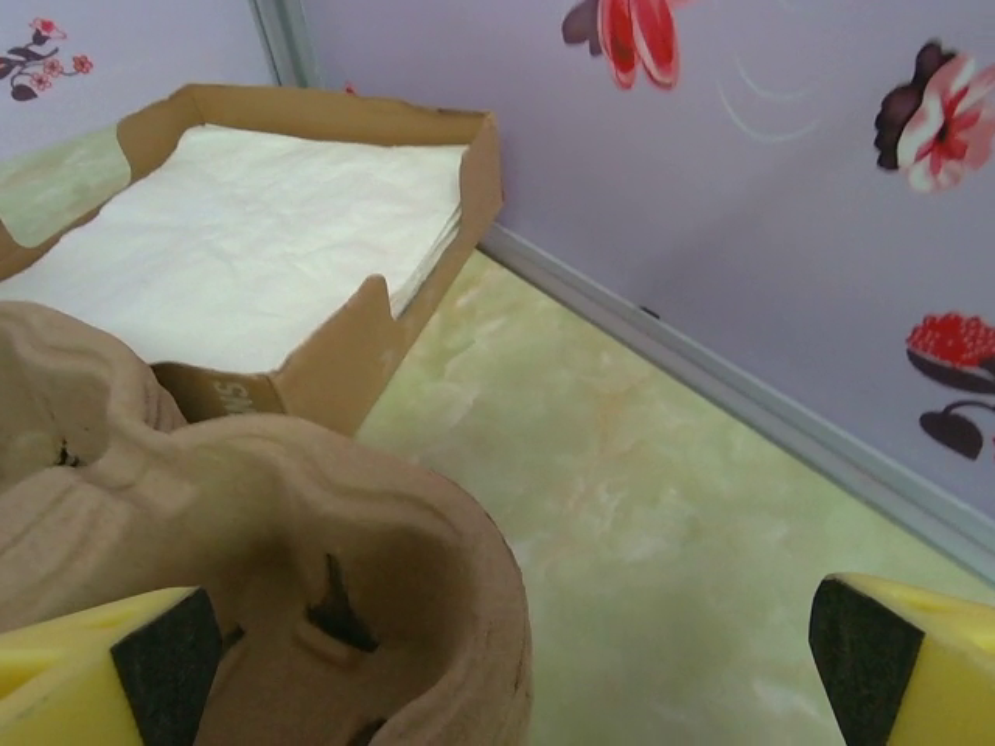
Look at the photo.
Should you shift left or right to be lined up with the brown pulp cup carrier at column 364, row 586?
=> Left
Does the TCP fall short of the brown pulp cup carrier at column 364, row 586 after 2.5 centimetres along its heading?
=> Yes
